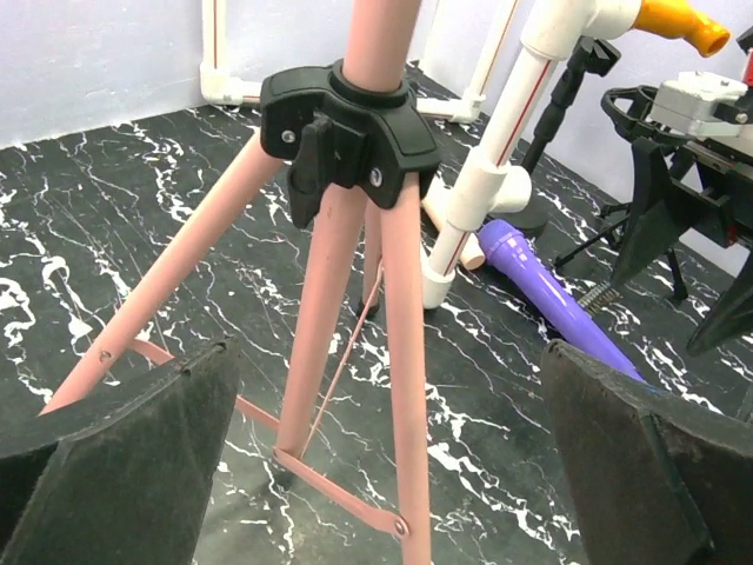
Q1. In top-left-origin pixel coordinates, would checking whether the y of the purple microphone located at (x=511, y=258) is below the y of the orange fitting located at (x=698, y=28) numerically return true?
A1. No.

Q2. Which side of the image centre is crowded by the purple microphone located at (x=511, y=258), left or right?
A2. Right.

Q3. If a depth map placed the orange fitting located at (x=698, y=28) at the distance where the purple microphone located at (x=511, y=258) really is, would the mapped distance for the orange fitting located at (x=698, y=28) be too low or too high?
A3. Too high.

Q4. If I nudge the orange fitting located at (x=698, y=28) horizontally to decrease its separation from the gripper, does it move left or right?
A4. Left.

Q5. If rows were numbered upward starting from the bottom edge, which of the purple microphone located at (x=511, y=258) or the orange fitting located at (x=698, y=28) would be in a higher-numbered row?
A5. The orange fitting.

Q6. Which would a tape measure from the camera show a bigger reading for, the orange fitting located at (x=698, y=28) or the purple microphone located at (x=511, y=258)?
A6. The purple microphone.

